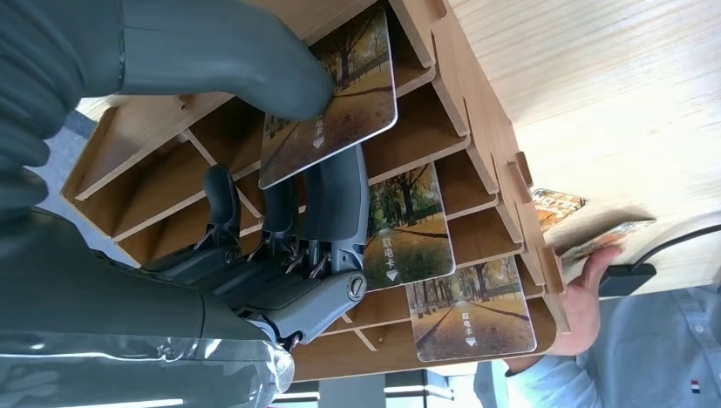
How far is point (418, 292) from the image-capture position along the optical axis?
0.587 ft

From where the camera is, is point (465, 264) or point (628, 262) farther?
point (628, 262)

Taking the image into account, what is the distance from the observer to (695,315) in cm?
58.1

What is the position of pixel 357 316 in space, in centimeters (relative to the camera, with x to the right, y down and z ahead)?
(-0.2, 5.7, 18.9)

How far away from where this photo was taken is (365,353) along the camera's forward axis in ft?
0.671

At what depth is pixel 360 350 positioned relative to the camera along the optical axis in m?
0.207

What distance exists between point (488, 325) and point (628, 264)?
319 mm

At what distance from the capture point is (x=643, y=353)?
1.835ft

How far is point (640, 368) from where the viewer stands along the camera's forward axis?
549mm

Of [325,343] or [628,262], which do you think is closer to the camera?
[325,343]

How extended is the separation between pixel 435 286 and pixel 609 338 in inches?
22.32

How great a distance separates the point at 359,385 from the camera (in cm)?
96.1

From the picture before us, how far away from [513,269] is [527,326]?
2.4 cm

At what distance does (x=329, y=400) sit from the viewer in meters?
0.948

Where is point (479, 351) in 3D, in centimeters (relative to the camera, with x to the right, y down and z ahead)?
(5.2, 6.4, 16.1)

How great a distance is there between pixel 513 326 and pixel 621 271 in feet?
0.996
